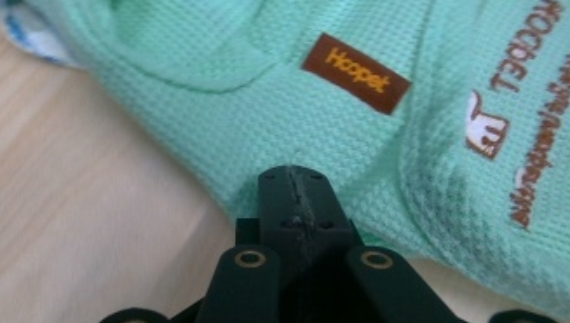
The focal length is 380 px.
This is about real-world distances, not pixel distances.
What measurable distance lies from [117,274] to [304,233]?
0.202 ft

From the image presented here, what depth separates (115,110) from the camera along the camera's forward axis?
119 millimetres

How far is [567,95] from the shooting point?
11.9 cm

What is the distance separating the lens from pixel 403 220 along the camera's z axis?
0.096 meters

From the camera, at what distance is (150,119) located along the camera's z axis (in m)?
0.095

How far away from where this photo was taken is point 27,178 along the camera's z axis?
0.357 ft

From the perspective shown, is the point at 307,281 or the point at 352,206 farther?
the point at 352,206

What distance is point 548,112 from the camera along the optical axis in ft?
0.378

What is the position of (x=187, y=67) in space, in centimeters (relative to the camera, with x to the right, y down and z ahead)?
(-2.7, -2.6, 10.3)

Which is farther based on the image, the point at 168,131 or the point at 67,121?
the point at 67,121

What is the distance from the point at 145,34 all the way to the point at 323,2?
0.176 feet

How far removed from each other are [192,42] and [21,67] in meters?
0.062

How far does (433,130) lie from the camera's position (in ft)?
0.330

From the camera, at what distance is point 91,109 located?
0.118 metres

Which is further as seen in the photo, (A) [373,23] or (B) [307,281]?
(A) [373,23]

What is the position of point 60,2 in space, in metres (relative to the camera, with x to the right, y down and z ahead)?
(-0.059, -0.042, 0.096)

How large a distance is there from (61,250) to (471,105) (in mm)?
123

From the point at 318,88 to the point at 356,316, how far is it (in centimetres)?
6.0

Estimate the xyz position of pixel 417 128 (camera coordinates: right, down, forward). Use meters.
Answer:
(0.034, -0.009, 0.102)

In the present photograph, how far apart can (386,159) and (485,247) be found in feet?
0.103

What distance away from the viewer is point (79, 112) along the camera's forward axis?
0.384 ft
